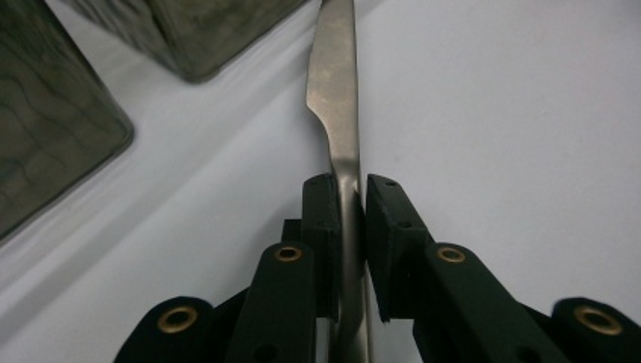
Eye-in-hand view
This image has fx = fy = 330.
Please determine how far apart point (120, 23) and the knife near (340, 114) are.

114mm

Find the difference in distance from the camera, point (271, 89) versus the knife near (340, 114).

36mm

closer to camera: point (266, 144) or point (105, 65)?

point (266, 144)

In this picture, how far from the camera is point (345, 316)?

84mm

Point (472, 52) is how far from the camera?

161mm

Quick one: depth of point (120, 23)?

147mm

How far away does point (109, 136) sit from the point where this was shot?

125mm

